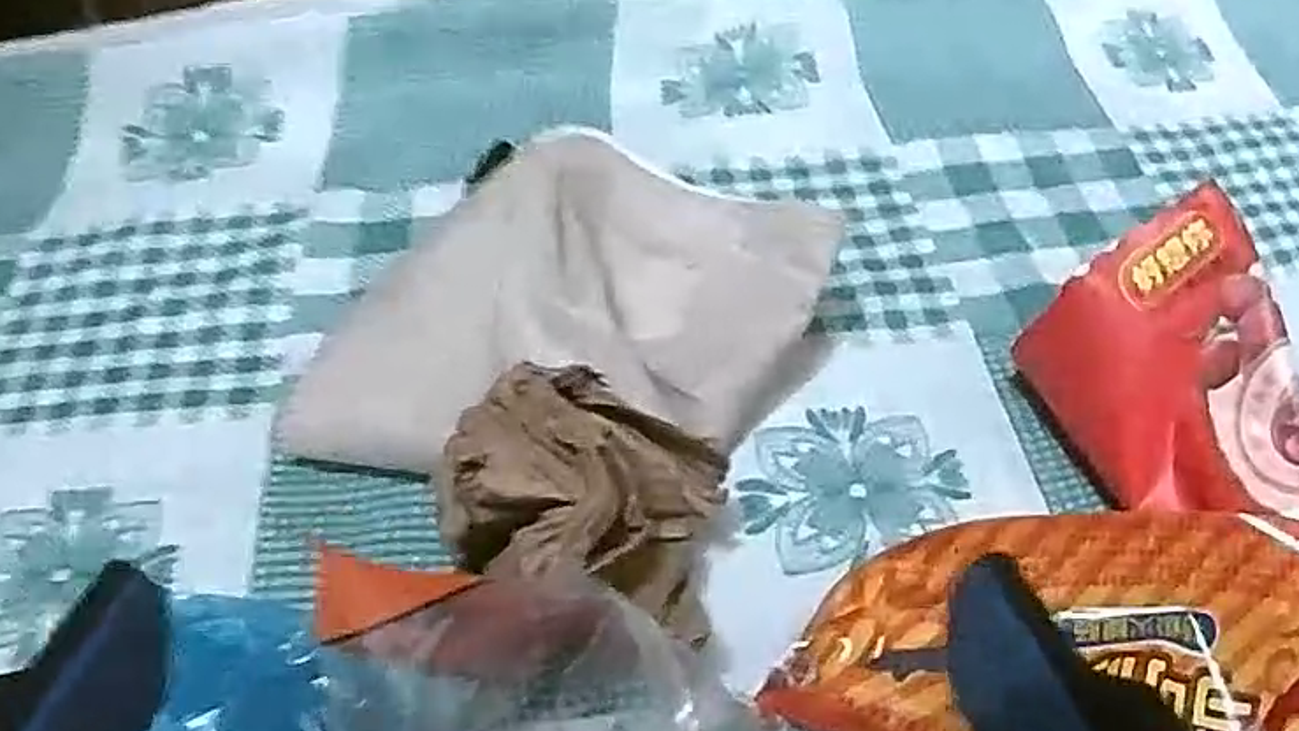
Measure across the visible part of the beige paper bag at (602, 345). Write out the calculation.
Physical size: about 8.2 cm
Edge pixels: (383, 274), (765, 398)
Size in the image = sqrt((765 - 383)^2 + (398 - 274)^2) = 402 px
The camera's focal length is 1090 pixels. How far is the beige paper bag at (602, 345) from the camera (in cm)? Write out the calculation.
Depth = focal length * physical size / size in the image = 1090 * 8.2 / 402 = 22.2 cm
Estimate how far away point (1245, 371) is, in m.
0.18
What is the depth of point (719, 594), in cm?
19.0
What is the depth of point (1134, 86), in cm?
31.9
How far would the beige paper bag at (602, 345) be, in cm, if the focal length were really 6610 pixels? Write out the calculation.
Depth = focal length * physical size / size in the image = 6610 * 8.2 / 402 = 134.8 cm
